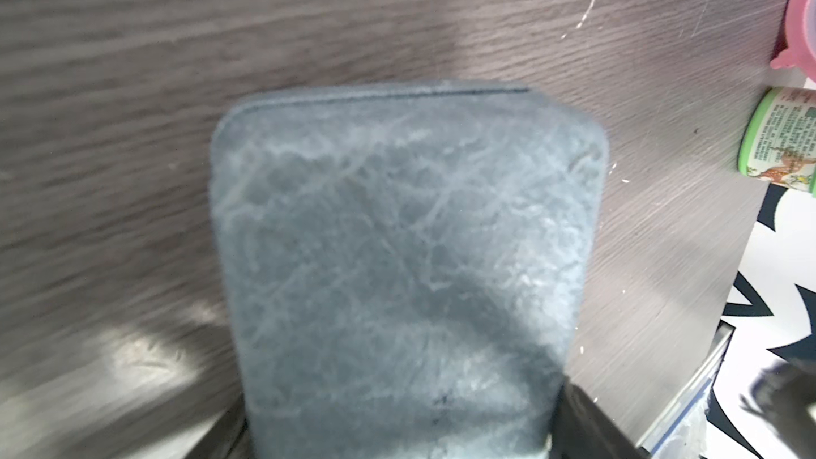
> If I'm the end effector, what's the offset to the green jar at <809, 144> from my fingertips, in m?
0.266 metres to the right; 0.005 metres up; 0.172 metres forward.
